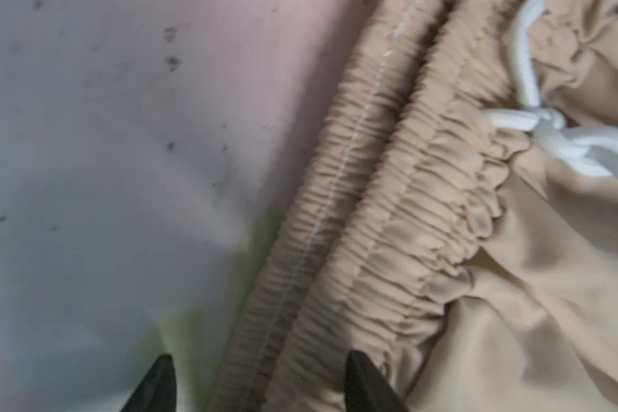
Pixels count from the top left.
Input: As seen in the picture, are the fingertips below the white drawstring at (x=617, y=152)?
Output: Yes.
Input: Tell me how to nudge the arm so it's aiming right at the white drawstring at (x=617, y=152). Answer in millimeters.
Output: Approximately 104 millimeters to the right and 41 millimeters up.
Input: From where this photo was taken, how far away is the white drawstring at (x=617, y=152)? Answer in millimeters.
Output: I'd say 105 millimeters.
